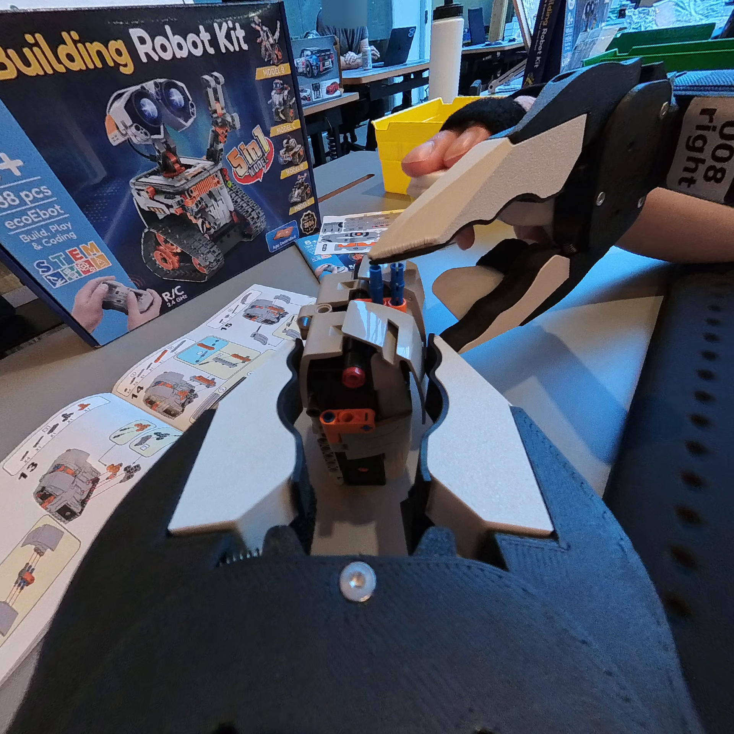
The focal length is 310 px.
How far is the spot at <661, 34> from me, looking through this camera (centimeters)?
It's roughly 90.9 centimeters from the lens.
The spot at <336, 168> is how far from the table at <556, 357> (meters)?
Roughly 0.662 meters in a straight line.
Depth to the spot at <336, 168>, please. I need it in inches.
The camera is 27.2 inches from the spot at <336, 168>.
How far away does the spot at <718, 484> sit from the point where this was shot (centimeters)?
I'd estimate 15.2 centimeters.
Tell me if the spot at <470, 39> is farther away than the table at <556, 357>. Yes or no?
Yes
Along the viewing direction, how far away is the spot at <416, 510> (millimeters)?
Roughly 177 millimeters from the viewpoint.
